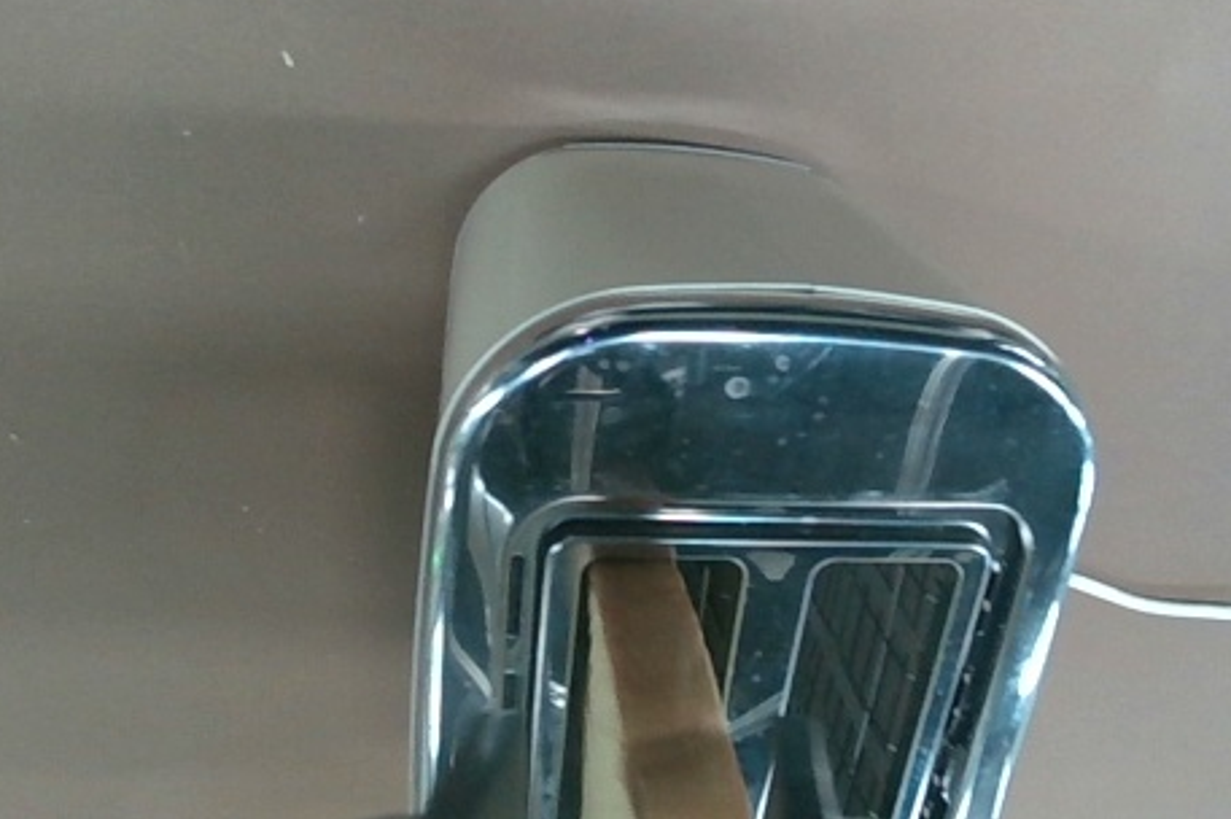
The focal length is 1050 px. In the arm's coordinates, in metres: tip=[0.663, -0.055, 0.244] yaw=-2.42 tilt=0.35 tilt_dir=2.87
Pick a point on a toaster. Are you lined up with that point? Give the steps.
Toaster: pixel (742, 448)
Where the gripper would land: (608, 573)
Error right in the picture ≈ 0.030 m
Error up in the picture ≈ 0.023 m
Picture right, in the arm's axes = (cos(yaw), sin(yaw)) = (cos(-2.42), sin(-2.42)) = (-0.751, -0.661)
Picture up, in the arm's axes = (-sin(yaw), cos(yaw)) = (0.661, -0.751)
Move = error right · picture right + error up · picture up = 0.030 · (-0.751, -0.661) + 0.023 · (0.661, -0.751) = (-0.007, -0.037) m
New position = tip + move = (0.663, -0.055) + (-0.007, -0.037) = (0.656, -0.092) m
Length of the move = √((-0.007)² + (-0.037)²) = 0.038 m
Lined up (within 0.02 m)? 0.038 ≥ 0.02, so no
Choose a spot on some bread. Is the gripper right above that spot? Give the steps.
Bread: pixel (661, 798)
Where the gripper would land: (608, 573)
Error right in the picture ≈ 0.002 m
Error up in the picture ≈ -0.014 m
Picture right, in the arm's axes = (cos(yaw), sin(yaw)) = (cos(-2.42), sin(-2.42)) = (-0.751, -0.661)
Picture up, in the arm's axes = (-sin(yaw), cos(yaw)) = (0.661, -0.751)
Move = error right · picture right + error up · picture up = 0.002 · (-0.751, -0.661) + (-0.014) · (0.661, -0.751) = (-0.011, 0.009) m
New position = tip + move = (0.663, -0.055) + (-0.011, 0.009) = (0.652, -0.046) m
Length of the move = √((-0.011)² + 0.009²) = 0.014 m
Lined up (within 0.02 m)? 0.014 < 0.02, so yes
